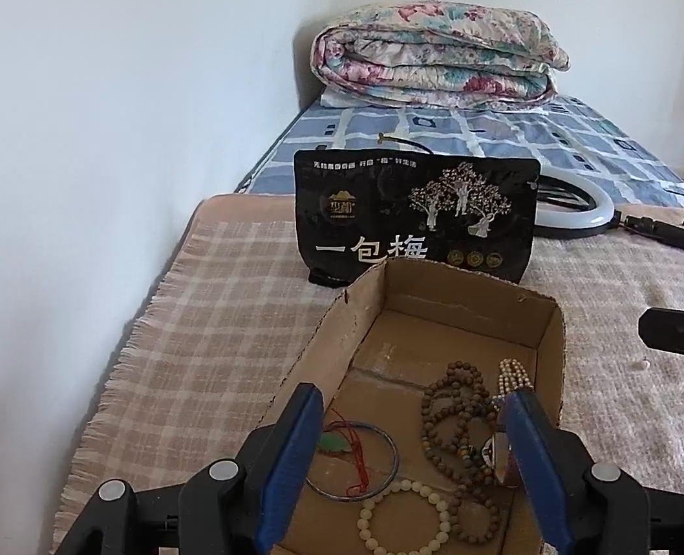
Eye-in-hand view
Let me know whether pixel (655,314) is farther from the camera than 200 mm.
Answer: nope
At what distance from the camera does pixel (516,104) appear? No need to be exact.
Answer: about 1030 mm
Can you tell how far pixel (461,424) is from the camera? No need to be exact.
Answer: about 274 mm
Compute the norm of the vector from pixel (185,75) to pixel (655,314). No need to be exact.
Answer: about 590 mm
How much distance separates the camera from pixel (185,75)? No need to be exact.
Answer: about 485 mm
